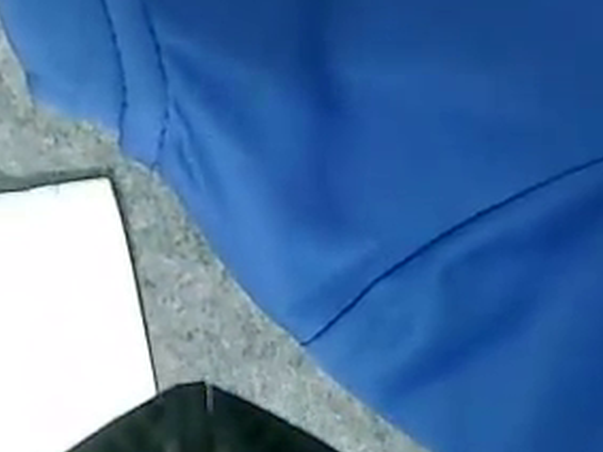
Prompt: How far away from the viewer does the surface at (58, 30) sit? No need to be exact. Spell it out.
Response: Eight inches

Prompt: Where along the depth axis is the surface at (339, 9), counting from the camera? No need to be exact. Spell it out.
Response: Eight inches

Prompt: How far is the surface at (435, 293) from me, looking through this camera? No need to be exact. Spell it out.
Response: Eight inches

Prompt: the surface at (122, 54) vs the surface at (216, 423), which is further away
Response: The surface at (122, 54)

